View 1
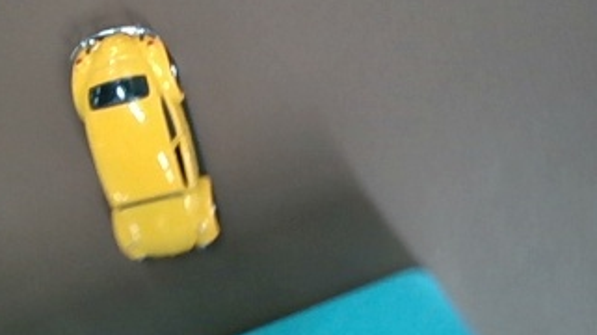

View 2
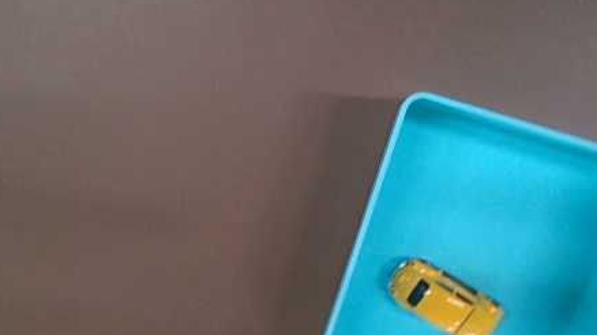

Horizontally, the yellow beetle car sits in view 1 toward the left.
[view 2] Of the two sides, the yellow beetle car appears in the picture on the right.
